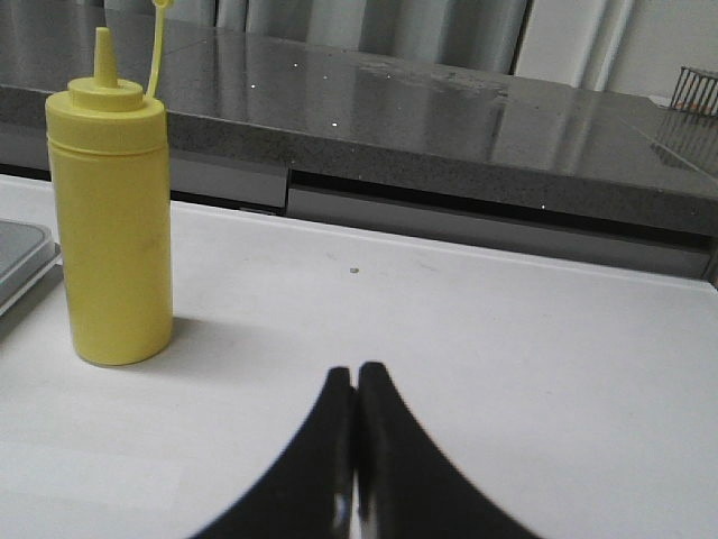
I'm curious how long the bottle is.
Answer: ~19.8 centimetres
